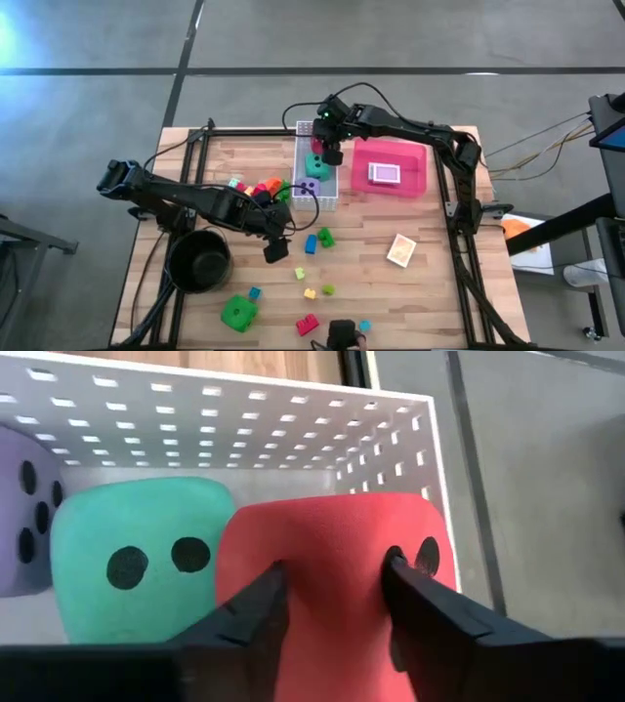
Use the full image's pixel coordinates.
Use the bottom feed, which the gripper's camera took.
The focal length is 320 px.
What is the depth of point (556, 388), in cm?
188.2
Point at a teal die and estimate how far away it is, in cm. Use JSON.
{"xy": [137, 566], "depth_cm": 14.0}
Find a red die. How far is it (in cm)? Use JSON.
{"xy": [332, 557], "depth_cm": 9.3}
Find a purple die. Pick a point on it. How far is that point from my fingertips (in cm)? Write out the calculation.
Where the fingertips would meet: at (342, 578), depth ≈ 10.9 cm
Purple die: at (20, 526), depth ≈ 13.8 cm
Forward = object depth - fingertip depth = 13.8 - 10.9 = 2.9 cm
Right of the fingertips ≈ -13.8 cm
Down from the fingertips ≈ -1.7 cm
Total distance = √(forward² + right² + down²) = √(2.9² + (-13.8)² + (-1.7)²) = 14.2 cm
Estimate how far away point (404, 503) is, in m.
0.107
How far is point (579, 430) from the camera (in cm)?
188.7
